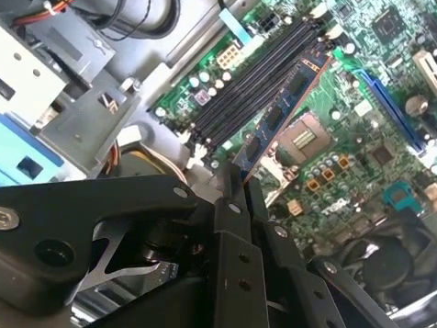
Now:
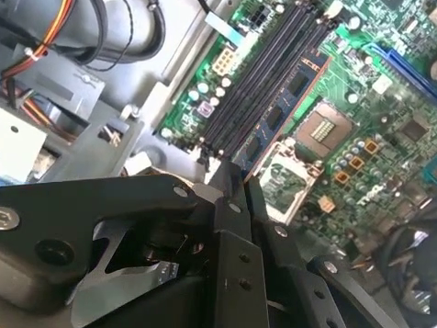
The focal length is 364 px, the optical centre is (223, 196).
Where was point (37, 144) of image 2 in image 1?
[53, 92]
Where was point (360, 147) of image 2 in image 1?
[334, 161]
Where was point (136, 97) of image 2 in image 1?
[138, 72]
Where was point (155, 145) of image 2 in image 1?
[146, 122]
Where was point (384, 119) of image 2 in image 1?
[359, 140]
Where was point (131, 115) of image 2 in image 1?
[132, 88]
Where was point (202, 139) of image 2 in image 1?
[193, 125]
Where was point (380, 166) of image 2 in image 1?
[348, 182]
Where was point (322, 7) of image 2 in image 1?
[325, 28]
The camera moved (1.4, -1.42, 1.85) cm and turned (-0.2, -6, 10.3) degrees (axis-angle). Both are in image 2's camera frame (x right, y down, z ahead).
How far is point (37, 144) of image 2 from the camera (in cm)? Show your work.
Same point in image 1: (53, 92)
Lens distortion: small
Without the rotation = (53, 92) rotated by (0.2, 6, -10.3) degrees = (82, 123)
Parallax in x = 82 - 37 = 45 px
Pixels from centre = 82 - 223 = -141 px
Depth = (focal length * move right - pixels from centre * move ahead) / parallax = (364 * 1.4 - (-141) * 1.85) / 45 = (509.6 - (-260.85)) / 45 = 770.45 / 45 = 17.1 cm
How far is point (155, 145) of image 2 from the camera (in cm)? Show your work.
Same point in image 1: (146, 122)
Lens distortion: small
Without the rotation = (146, 122) rotated by (0.2, 6, -10.3) degrees = (173, 133)
Parallax in x = 173 - 155 = 18 px
Pixels from centre = 173 - 223 = -50 px
Depth = (focal length * move right - pixels from centre * move ahead) / parallax = (364 * 1.4 - (-50) * 1.85) / 18 = (509.6 - (-92.5)) / 18 = 602.1 / 18 = 33.5 cm
